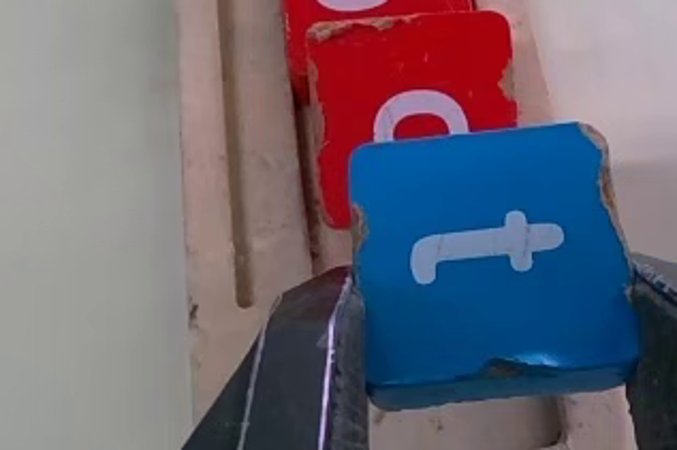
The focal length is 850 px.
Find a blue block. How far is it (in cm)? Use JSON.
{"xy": [494, 271], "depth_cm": 9.4}
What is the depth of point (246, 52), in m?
0.143
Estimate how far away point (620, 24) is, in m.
0.158
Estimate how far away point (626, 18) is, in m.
0.159
